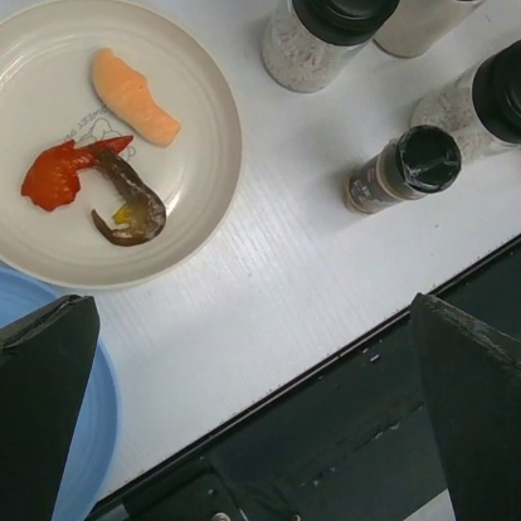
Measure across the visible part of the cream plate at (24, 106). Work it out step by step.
Actual span ≈ 19.9 cm
Edges: (43, 279), (141, 6)
Apparent span = √((141 − 43)² + (279 − 6)²) = 290 px
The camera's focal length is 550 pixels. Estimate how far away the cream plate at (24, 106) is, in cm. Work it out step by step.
Depth = focal length × actual span ÷ apparent span = 550 × 19.9 ÷ 290 = 37.7 cm
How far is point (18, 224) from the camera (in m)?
0.37
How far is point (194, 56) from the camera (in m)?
0.39
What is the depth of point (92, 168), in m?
0.37
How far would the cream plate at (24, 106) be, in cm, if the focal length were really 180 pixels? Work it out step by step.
Depth = focal length × actual span ÷ apparent span = 180 × 19.9 ÷ 290 = 12.4 cm
